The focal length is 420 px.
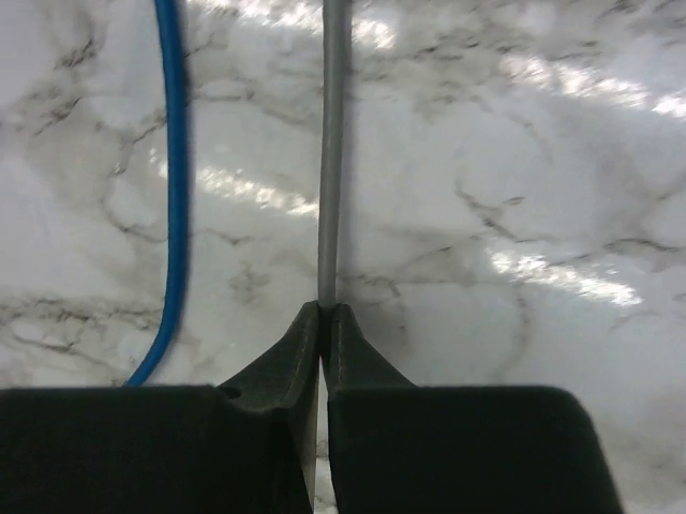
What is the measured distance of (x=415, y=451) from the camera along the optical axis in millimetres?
31

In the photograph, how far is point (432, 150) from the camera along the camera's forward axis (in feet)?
0.417

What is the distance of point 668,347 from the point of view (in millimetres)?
135

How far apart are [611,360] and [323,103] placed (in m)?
0.127

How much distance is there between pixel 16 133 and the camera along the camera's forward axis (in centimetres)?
15.1

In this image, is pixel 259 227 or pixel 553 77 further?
pixel 259 227

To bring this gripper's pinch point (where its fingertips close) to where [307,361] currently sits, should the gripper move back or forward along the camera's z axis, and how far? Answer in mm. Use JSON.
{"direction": "back", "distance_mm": 55}

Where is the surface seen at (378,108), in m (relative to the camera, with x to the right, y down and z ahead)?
(0.010, -0.045, 0.126)

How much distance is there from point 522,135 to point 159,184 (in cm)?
12.1

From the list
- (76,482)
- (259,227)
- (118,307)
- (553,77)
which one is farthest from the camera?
(118,307)

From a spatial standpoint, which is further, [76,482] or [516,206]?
[516,206]

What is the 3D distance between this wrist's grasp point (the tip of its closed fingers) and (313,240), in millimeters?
27

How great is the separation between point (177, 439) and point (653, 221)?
5.53 inches

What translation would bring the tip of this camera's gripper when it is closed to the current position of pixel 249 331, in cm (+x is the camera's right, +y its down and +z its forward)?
(-3.1, 0.8, 1.4)

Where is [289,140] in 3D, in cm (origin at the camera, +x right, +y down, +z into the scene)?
(-1.8, -3.8, 13.4)

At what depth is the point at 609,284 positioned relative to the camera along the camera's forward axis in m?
0.132

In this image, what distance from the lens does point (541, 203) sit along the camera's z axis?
12.7 centimetres

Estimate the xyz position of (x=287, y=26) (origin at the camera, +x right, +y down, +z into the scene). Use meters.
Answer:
(-0.017, -0.068, 0.122)

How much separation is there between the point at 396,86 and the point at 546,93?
0.042 m

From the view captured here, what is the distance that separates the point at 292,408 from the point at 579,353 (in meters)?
0.118

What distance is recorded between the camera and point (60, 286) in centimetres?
17.3

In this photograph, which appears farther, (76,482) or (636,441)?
(636,441)

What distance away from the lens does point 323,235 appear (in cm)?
14.1

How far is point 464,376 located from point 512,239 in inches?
2.13

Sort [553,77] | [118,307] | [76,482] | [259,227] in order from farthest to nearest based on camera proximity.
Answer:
1. [118,307]
2. [259,227]
3. [553,77]
4. [76,482]

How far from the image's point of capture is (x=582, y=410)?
0.110 feet

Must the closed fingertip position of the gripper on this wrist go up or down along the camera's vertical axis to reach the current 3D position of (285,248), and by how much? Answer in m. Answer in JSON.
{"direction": "up", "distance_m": 0.023}
